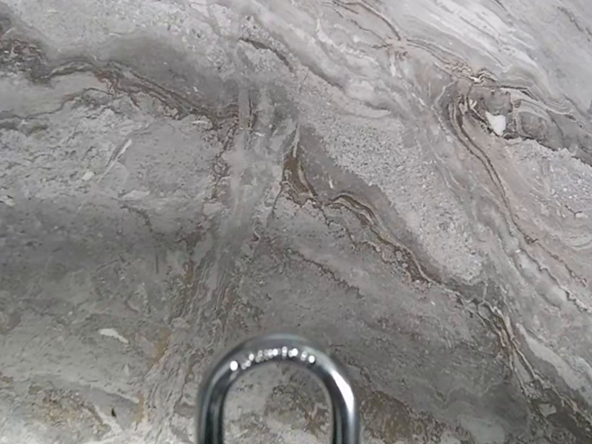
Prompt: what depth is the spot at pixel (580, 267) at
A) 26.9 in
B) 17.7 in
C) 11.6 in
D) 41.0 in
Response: B)

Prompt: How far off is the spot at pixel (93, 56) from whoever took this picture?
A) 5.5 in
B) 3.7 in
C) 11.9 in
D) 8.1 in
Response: C)

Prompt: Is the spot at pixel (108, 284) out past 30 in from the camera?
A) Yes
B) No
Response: B)

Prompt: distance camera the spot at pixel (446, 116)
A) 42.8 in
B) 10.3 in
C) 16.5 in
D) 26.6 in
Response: C)

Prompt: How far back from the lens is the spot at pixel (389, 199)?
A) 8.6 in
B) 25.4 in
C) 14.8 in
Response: C)

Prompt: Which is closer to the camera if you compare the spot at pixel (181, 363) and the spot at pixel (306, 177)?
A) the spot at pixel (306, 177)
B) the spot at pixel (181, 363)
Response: B)

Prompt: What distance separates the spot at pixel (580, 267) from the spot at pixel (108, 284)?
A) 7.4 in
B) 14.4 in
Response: B)

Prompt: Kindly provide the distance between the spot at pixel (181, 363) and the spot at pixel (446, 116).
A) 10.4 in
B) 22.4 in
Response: A)

